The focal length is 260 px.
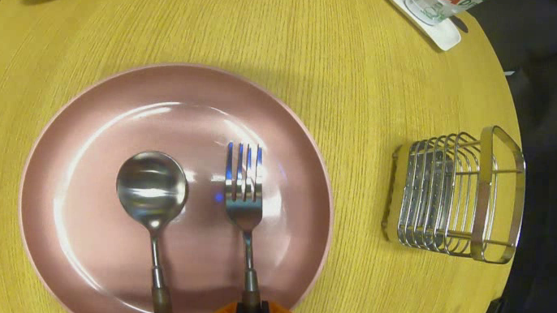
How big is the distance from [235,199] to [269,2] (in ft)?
0.844

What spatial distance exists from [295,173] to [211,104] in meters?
0.081

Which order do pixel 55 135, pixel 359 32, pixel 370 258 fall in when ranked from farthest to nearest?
pixel 359 32
pixel 370 258
pixel 55 135

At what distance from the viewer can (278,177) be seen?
186 mm

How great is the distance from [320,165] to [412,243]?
4.56 inches

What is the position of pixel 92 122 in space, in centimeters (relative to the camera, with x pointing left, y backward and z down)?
(12.6, -14.7, -3.4)

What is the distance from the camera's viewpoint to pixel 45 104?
6.14 inches

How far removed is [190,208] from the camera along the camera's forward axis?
16.5 cm

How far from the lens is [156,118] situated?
0.170 m

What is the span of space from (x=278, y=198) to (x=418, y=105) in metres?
0.226

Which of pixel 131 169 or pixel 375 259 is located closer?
pixel 131 169

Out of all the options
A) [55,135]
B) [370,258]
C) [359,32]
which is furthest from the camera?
[359,32]

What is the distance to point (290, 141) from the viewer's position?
180 mm

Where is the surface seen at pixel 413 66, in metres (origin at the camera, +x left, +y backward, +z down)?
(-0.184, -0.302, -0.149)

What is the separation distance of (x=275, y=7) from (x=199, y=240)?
0.282 metres

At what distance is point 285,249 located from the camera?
0.178 metres

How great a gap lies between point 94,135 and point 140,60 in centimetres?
9.0

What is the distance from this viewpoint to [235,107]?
17.8cm

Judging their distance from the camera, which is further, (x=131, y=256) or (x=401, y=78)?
(x=401, y=78)

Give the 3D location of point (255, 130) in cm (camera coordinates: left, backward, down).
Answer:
(1.6, -18.5, -2.1)

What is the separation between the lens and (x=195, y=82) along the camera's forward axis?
164mm

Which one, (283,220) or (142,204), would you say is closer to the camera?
(142,204)

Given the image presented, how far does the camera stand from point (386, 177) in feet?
0.780
